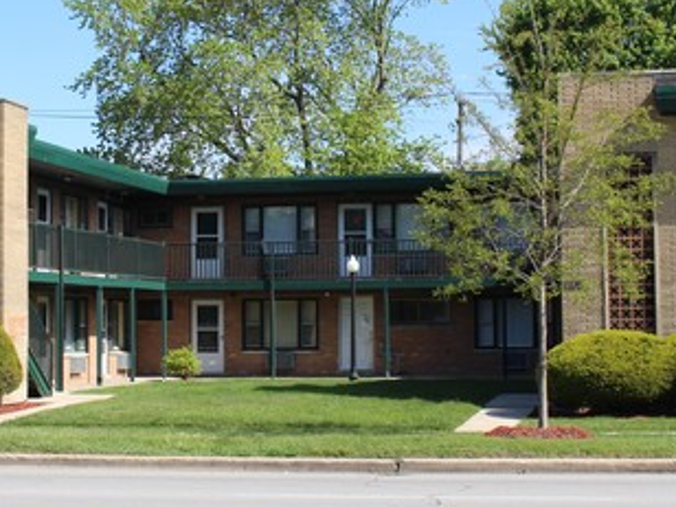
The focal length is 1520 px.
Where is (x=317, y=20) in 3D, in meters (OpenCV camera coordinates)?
(-0.78, -8.76, 57.05)

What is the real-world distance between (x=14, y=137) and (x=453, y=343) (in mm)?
14870

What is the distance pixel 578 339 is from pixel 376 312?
46.3 ft

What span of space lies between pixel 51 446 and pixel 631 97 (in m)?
13.3

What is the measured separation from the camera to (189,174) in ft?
190

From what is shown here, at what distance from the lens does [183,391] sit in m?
31.2

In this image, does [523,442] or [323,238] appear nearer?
[523,442]

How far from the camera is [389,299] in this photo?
131 feet

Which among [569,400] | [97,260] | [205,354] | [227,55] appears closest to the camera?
[569,400]

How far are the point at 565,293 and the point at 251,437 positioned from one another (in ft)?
17.0

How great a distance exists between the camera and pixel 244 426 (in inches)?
935

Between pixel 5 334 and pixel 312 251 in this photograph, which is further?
pixel 312 251

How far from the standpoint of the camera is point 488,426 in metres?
24.4

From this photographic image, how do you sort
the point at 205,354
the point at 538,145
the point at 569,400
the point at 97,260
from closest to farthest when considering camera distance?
the point at 538,145 < the point at 569,400 < the point at 97,260 < the point at 205,354

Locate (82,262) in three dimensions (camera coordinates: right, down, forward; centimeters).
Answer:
(-566, 20, 3351)

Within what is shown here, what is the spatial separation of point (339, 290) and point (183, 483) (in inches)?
894

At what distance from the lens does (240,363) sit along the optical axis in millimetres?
40965

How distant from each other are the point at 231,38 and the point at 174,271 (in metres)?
19.7

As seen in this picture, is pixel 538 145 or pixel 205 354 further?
pixel 205 354

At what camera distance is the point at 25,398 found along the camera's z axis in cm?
3008

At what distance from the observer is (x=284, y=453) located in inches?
760

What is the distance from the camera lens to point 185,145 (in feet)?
187

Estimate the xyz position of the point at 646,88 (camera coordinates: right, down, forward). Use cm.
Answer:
(561, -300, 2784)
